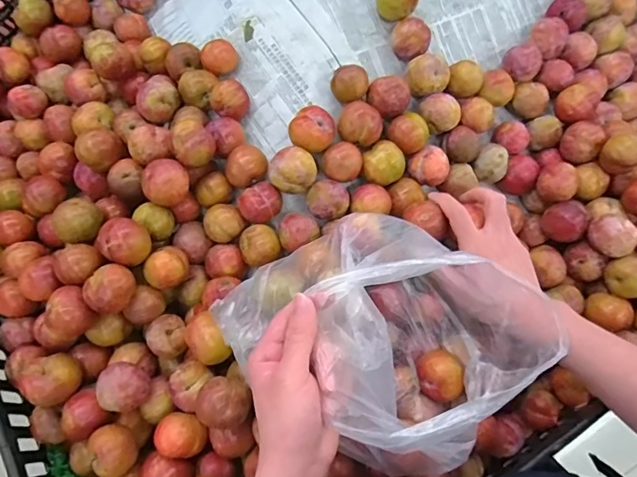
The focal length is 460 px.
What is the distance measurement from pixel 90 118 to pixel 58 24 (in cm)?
16.6

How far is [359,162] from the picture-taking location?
488 millimetres

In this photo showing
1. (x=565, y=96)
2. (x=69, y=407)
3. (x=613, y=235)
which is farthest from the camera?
(x=565, y=96)

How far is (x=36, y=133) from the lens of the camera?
56.0cm

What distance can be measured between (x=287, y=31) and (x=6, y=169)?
0.380 metres

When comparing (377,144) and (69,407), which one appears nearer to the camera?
(69,407)

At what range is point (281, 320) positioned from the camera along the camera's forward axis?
0.353 metres

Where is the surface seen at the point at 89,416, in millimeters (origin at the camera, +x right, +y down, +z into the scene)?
(-210, 164, 427)

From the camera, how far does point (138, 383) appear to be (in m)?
0.419

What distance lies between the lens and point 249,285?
1.383 feet

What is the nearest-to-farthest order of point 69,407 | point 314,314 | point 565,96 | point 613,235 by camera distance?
1. point 314,314
2. point 69,407
3. point 613,235
4. point 565,96

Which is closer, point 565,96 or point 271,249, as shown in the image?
point 271,249

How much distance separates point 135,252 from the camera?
445mm

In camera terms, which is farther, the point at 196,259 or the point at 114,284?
the point at 196,259

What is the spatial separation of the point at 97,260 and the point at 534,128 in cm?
50.9

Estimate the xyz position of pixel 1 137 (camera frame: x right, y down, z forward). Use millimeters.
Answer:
(-386, -123, 565)

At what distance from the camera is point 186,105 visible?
0.530m

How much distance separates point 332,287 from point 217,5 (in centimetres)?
42.4

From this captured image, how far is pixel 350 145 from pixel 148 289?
253 mm

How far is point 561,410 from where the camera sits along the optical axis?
0.481 metres

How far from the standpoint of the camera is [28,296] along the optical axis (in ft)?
1.536

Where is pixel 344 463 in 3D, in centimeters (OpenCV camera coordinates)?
(2.4, 20.1, 41.4)

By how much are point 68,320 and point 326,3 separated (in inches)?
16.88
